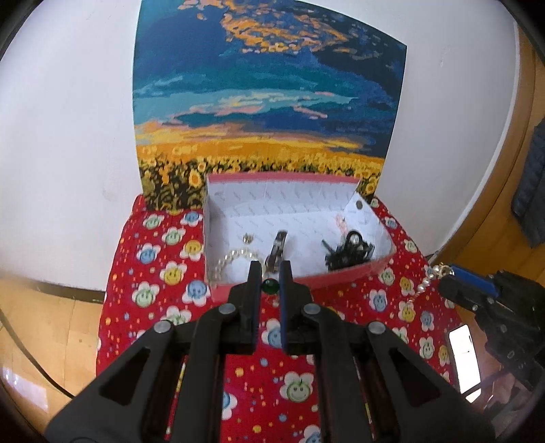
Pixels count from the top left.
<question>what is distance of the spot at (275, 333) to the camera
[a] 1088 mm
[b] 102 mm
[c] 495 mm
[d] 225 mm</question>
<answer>d</answer>
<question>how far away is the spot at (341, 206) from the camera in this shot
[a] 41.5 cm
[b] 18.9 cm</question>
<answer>a</answer>
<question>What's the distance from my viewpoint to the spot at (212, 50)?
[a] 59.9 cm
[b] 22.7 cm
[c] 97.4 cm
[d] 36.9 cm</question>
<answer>b</answer>
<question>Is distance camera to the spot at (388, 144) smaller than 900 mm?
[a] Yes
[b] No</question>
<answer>a</answer>
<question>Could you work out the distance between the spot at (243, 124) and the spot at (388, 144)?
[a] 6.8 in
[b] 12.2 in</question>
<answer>b</answer>
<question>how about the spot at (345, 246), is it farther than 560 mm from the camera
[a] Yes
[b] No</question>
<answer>b</answer>
